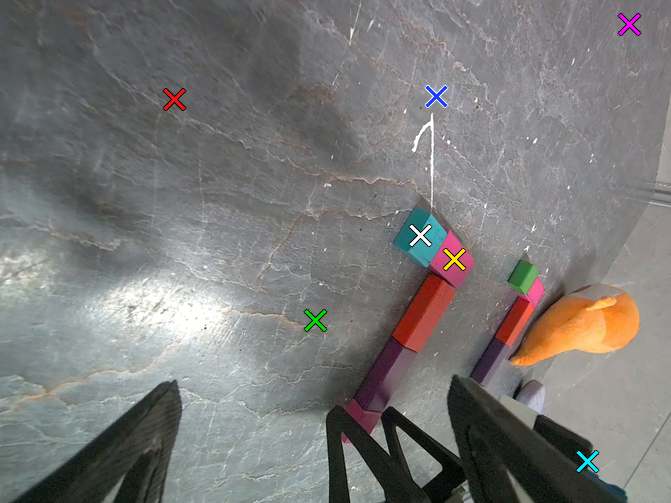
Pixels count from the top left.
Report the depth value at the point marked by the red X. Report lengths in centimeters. 10.0 centimeters.
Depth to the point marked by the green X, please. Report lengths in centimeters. 18.5 centimeters.
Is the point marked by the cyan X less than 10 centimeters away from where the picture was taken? No.
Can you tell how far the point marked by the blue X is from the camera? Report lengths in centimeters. 17.7 centimeters.
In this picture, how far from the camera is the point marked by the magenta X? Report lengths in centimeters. 29.7 centimeters.
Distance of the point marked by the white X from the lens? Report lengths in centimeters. 19.5 centimeters.
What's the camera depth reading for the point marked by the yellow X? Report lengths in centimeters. 23.1 centimeters.
